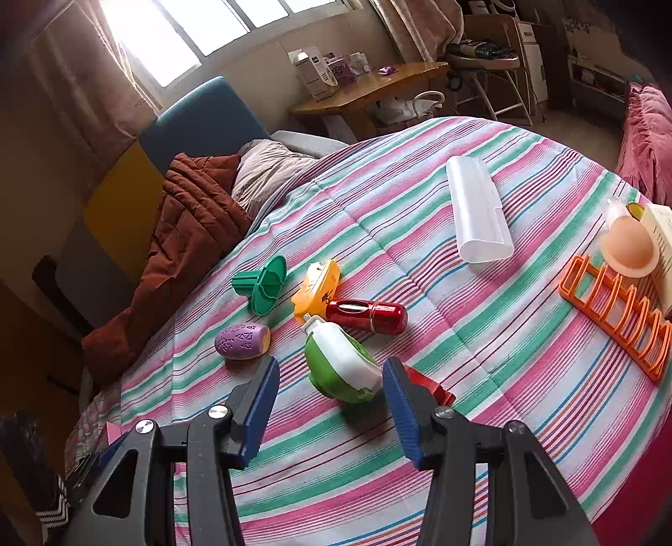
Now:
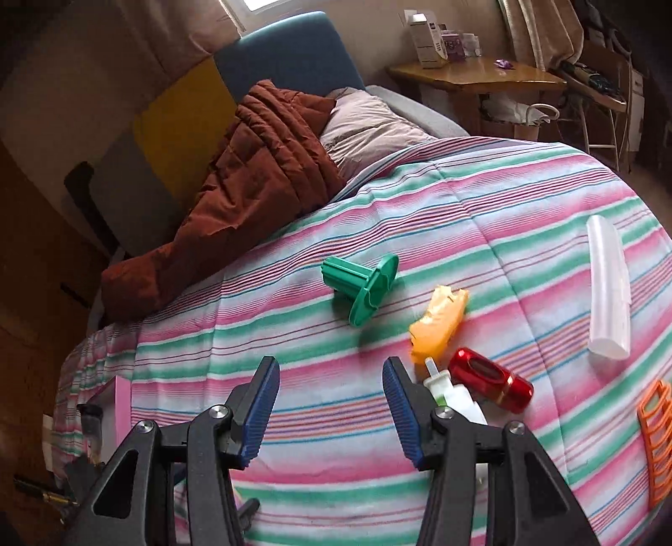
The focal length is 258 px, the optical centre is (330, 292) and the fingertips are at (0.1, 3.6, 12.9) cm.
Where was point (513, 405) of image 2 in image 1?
[389, 328]
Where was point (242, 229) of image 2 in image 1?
[180, 277]
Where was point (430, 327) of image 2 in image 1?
[306, 293]
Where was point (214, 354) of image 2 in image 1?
[175, 375]
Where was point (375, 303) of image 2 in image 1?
[273, 295]
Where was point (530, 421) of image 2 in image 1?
[419, 340]
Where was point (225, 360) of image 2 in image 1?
[184, 377]
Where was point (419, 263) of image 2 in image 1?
[304, 257]
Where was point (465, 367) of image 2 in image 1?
[338, 312]
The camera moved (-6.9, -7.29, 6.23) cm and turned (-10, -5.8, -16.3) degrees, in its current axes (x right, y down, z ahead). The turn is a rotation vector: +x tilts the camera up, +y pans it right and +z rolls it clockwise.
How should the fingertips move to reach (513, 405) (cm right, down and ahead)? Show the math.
Match in image 1: (389, 328)
Lens distortion: too large to triangulate
Depth ≈ 13.6 cm
Right of the camera ≈ 13.0 cm
Down from the camera ≈ 8.0 cm
From the fingertips = (right, down, depth) − fingertips = (13.0, 8.0, 13.6) − (0.1, 3.6, 12.9) = (12.9, 4.4, 0.7) cm
Would closing now pinch that exact spot? no
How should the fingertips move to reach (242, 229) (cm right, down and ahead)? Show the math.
Match in image 1: (180, 277)
Lens distortion: too large to triangulate
Depth ≈ 33.2 cm
Right of the camera ≈ -12.0 cm
Down from the camera ≈ -8.7 cm
From the fingertips = (right, down, depth) − fingertips = (-12.0, -8.7, 33.2) − (0.1, 3.6, 12.9) = (-12.1, -12.3, 20.3) cm
Would closing now pinch that exact spot? no
